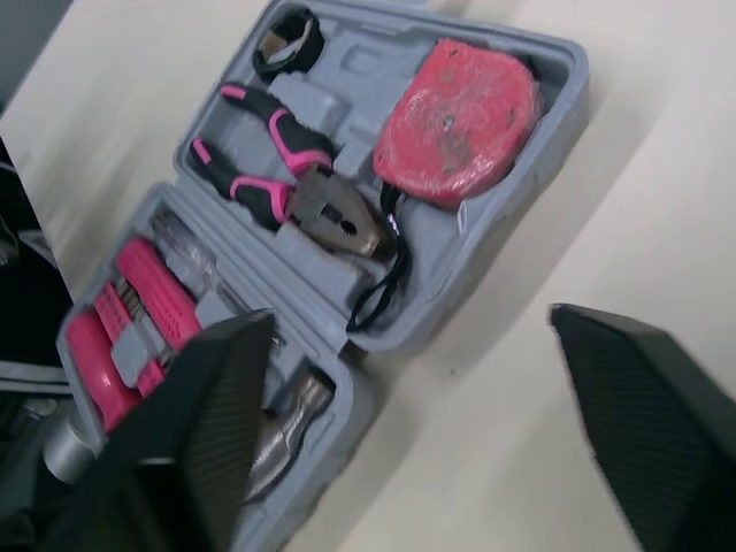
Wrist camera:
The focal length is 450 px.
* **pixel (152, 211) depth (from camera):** 27.7 cm
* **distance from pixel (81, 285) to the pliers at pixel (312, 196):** 23.7 cm
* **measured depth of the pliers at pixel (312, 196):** 19.8 cm
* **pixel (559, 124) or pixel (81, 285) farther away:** pixel (81, 285)
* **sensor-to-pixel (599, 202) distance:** 14.5 cm
